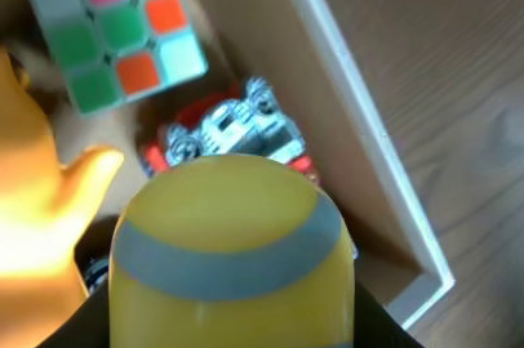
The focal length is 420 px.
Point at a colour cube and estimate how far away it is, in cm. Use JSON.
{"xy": [107, 3], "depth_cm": 16.7}
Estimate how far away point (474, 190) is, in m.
0.301
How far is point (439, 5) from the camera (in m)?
0.289
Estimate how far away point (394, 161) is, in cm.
15.8
